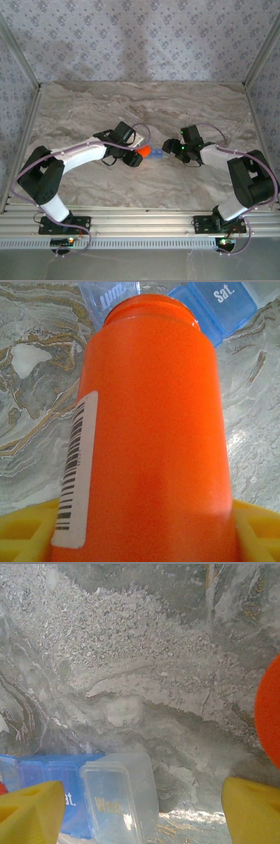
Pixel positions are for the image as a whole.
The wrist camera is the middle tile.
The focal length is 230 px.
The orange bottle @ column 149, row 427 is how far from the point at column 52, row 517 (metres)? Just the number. 0.040
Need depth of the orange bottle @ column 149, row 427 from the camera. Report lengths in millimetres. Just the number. 59
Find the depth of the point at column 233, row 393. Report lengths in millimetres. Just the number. 155
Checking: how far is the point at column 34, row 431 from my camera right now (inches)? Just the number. 5.2
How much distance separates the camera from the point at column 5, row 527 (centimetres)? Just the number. 6.3
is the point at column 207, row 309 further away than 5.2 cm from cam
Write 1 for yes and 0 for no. 1
